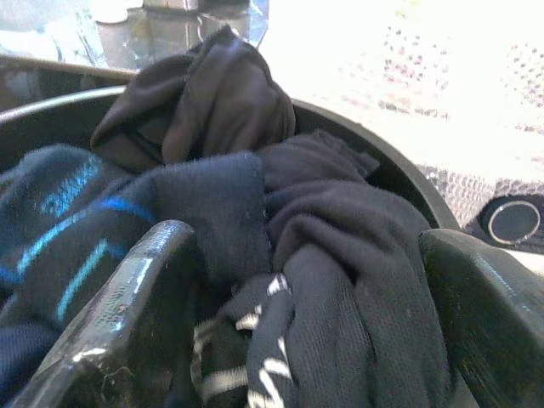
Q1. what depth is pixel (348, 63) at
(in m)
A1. 0.23m or so.

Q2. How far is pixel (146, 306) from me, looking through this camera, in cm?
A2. I'd estimate 6cm.

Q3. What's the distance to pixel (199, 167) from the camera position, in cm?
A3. Depth: 13cm.

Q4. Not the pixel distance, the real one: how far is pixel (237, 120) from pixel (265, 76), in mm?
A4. About 34mm apart.

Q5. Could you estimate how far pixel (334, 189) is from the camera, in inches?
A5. Close to 5in.

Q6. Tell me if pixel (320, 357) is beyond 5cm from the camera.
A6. Yes.

